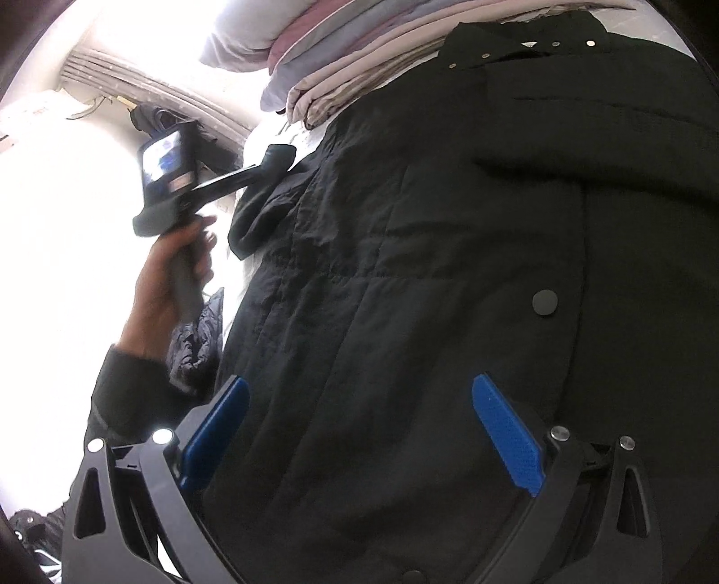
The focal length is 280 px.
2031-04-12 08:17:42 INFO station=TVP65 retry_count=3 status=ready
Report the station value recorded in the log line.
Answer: TVP65
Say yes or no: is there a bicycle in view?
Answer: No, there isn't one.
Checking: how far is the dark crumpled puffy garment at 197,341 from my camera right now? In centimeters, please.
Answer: Approximately 45.1cm
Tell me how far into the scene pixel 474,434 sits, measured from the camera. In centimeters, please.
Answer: Approximately 12.8cm
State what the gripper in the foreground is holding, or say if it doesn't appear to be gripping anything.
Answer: The foreground gripper's fingers are open and don't appear to be gripping anything.
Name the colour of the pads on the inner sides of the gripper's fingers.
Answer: The pads are blue.
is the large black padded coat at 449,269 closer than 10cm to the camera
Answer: No
